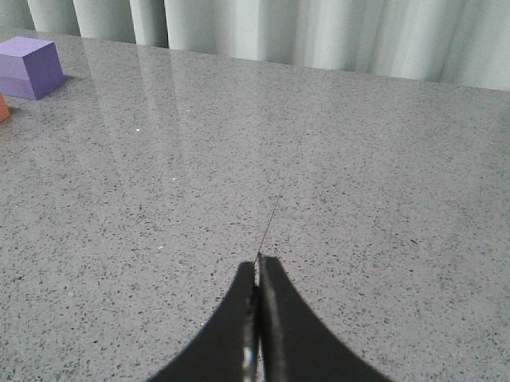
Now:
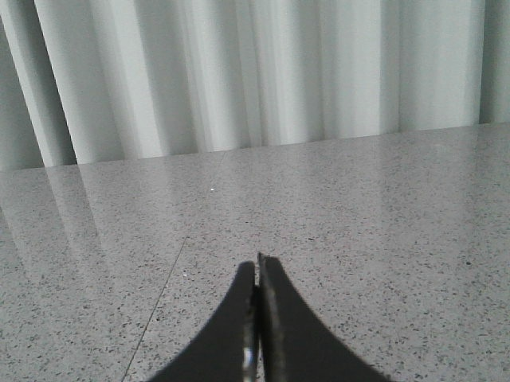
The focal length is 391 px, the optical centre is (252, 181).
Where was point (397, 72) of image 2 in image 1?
out of view
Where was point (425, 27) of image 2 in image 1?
out of view
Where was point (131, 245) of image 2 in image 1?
[224, 190]
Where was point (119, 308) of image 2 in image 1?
[213, 274]
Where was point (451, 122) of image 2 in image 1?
out of view
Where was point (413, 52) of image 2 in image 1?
out of view
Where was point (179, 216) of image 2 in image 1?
[273, 163]
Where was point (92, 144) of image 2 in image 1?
[186, 29]
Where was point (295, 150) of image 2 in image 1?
[407, 90]
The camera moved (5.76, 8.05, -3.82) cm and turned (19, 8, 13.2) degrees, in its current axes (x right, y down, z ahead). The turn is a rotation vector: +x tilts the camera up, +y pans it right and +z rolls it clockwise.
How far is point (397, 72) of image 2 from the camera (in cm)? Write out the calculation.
Match in image 1: out of view, so can't triangulate
Estimated depth ≈ 67.7 cm
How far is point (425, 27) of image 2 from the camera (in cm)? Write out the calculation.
Match in image 1: out of view, so can't triangulate
Estimated depth ≈ 64.0 cm
